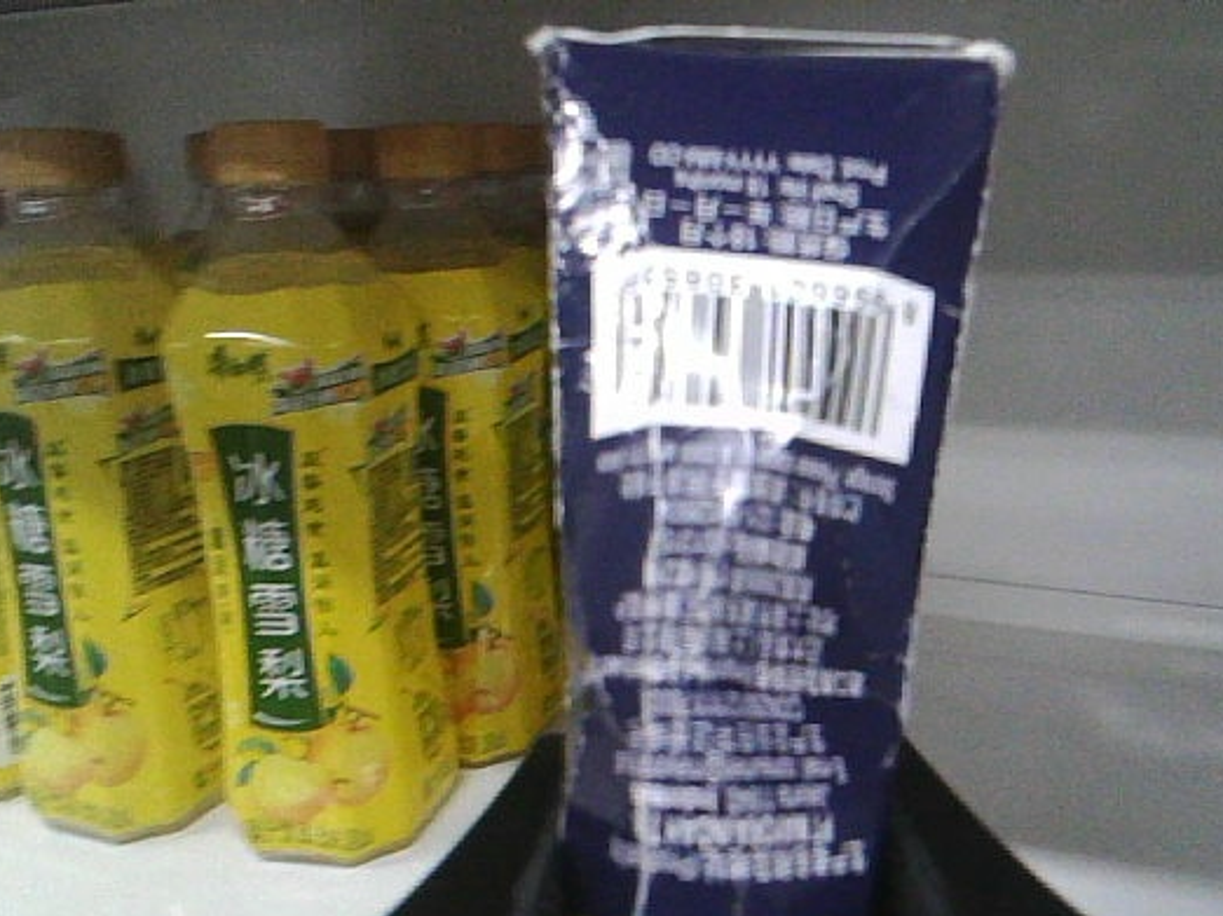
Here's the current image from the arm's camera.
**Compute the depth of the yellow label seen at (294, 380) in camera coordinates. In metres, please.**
0.310 m

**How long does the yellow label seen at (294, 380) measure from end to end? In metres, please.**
0.171 m

